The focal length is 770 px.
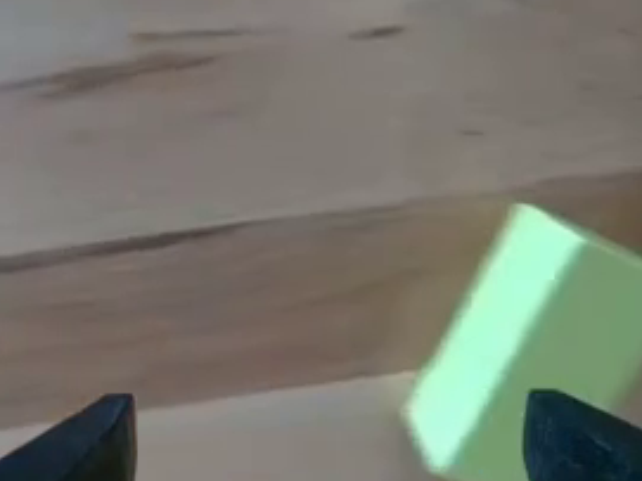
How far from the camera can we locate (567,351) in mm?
166

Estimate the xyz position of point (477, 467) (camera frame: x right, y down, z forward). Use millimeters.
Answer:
(35, 51, 172)

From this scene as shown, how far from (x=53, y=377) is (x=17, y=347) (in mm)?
11

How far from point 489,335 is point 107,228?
0.09m

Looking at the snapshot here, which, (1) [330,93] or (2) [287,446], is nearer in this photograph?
(1) [330,93]

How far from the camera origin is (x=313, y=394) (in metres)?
0.19

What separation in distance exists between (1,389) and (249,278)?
67 mm

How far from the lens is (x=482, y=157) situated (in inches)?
7.12

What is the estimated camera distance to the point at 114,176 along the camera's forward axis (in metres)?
0.17

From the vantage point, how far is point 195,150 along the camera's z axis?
0.17m

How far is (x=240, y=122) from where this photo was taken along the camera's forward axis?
171mm

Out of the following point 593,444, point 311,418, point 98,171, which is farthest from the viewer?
point 311,418

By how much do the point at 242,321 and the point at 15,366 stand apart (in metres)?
0.06

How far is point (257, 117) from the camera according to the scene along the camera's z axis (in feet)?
0.56

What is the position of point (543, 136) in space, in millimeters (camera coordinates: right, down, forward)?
(50, -23, 181)

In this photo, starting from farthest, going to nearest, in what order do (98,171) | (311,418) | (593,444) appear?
(311,418), (98,171), (593,444)

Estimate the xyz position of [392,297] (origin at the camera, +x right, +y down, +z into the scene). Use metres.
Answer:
(0.017, 0.014, 0.188)

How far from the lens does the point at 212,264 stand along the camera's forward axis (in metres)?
0.18

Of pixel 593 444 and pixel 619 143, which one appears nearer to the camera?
pixel 593 444

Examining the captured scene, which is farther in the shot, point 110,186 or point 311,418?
point 311,418

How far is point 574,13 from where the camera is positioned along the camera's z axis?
0.572 feet

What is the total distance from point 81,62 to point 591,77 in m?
0.11
